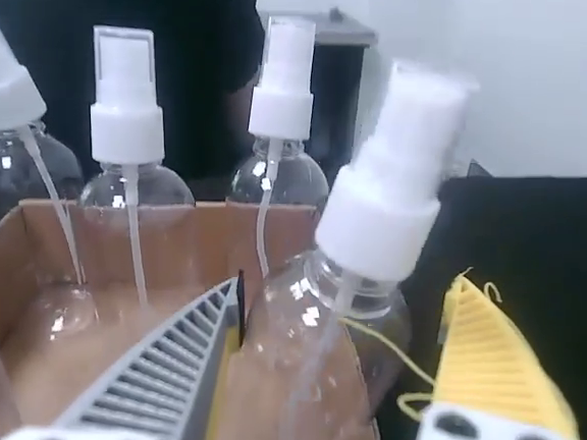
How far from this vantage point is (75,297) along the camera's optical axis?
25.6 cm

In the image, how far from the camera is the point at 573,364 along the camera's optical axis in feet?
0.82

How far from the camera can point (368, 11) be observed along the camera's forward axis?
1.48m

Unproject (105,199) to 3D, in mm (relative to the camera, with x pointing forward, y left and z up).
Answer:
(164, 67, 7)

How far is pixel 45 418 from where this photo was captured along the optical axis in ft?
0.67

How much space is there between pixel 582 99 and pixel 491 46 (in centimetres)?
28.9

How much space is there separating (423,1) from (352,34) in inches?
8.54

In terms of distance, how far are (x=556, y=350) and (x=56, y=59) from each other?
49.4 centimetres

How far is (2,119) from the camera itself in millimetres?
180

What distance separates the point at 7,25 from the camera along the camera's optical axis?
0.44 metres

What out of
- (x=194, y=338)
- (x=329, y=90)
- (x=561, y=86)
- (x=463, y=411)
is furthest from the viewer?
(x=329, y=90)

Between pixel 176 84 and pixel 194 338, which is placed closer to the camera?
pixel 194 338

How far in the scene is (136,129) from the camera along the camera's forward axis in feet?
0.49

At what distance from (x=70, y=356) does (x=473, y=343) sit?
0.21 meters

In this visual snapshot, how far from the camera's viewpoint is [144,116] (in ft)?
0.49

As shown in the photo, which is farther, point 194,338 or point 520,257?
point 520,257

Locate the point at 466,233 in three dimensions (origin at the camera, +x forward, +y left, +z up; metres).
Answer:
(0.361, -0.134, -0.011)

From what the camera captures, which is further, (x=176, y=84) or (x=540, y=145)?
(x=540, y=145)

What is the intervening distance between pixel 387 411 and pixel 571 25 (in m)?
0.96

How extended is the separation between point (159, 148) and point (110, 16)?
1.228 feet

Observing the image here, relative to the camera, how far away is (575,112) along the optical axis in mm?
913

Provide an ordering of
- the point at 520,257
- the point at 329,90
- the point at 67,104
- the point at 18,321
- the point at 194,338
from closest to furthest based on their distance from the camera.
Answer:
the point at 194,338, the point at 18,321, the point at 520,257, the point at 67,104, the point at 329,90

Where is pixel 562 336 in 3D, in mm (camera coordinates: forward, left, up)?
(268, -153, -66)
